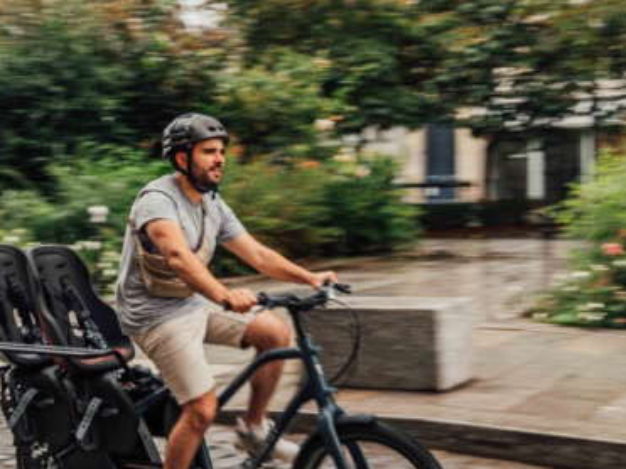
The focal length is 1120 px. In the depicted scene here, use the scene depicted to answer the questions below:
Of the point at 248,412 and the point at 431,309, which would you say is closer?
the point at 248,412

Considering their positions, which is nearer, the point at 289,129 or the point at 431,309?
the point at 431,309

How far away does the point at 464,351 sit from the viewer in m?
7.51

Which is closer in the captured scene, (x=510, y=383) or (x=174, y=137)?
(x=174, y=137)

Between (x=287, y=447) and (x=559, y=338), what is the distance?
5.10 m

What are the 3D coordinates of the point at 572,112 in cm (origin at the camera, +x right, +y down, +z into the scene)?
(521, -244, 2263)

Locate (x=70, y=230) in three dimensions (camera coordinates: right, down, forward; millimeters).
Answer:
(-2940, -49, 13524)

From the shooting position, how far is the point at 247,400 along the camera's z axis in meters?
4.64

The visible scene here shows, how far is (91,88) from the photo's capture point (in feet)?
51.4

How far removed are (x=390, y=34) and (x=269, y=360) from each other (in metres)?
17.9

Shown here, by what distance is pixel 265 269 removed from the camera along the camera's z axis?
14.9 feet

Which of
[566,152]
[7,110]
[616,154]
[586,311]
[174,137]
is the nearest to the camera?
[174,137]

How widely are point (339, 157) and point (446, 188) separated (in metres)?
9.72

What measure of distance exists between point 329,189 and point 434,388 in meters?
8.92

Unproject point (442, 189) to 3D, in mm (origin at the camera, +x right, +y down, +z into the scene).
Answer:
(3093, -1057, 26746)

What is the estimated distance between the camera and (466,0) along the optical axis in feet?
72.1

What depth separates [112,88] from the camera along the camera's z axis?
15.8 metres

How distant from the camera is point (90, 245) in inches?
499

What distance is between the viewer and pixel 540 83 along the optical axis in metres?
22.3

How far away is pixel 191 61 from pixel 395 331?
9.89 meters

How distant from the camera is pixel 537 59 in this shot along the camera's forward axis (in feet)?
72.5

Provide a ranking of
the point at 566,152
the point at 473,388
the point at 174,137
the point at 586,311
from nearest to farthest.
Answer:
1. the point at 174,137
2. the point at 473,388
3. the point at 586,311
4. the point at 566,152

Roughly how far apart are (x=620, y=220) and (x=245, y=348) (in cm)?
616
